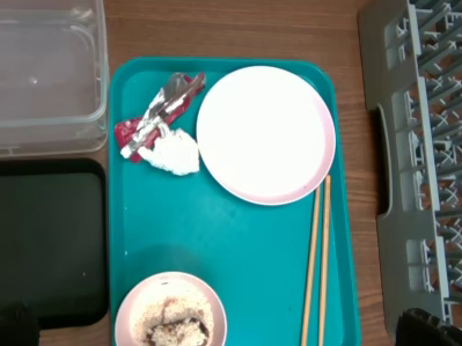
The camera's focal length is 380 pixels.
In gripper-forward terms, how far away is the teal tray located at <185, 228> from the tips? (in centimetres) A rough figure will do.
33 centimetres.
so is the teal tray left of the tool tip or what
Yes.
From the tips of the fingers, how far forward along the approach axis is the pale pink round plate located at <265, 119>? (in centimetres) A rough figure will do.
43 centimetres.
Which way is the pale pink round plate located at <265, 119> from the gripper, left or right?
Right.
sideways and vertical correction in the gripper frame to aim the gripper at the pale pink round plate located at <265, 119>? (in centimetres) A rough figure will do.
Right by 6 centimetres, down by 7 centimetres.
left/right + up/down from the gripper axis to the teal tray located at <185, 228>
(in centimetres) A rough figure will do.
Left by 4 centimetres, down by 18 centimetres.
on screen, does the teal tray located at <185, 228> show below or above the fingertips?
Above.
